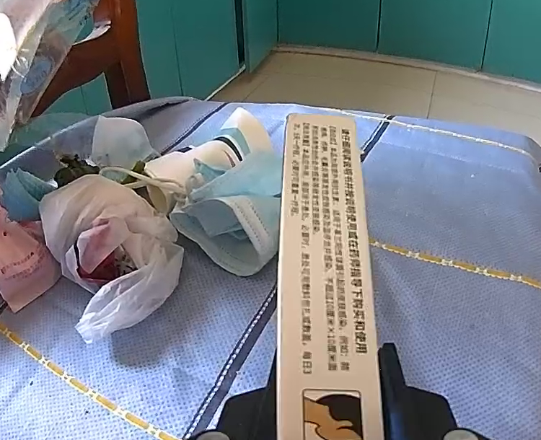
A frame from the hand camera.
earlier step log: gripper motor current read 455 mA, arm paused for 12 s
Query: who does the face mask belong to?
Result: can't tell from the photo who owns it.
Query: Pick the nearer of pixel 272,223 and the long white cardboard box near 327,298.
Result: long white cardboard box near 327,298
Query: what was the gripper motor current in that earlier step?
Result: 455 mA
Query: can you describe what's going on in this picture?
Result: a dark gripper is holding a slim printed box upright over a surface covered in blue cloth. to the left there's a messy pile with a face mask and some plastic bags. teal cabinets and a tiled floor are in the background.
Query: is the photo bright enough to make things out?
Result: yeah, it's evenly lit and bright enough, though a little soft in places.
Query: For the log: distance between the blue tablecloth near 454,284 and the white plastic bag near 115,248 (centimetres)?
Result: 18.4
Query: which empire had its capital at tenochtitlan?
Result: the aztec empire
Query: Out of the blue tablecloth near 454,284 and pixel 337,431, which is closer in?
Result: pixel 337,431
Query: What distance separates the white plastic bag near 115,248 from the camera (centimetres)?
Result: 22.4
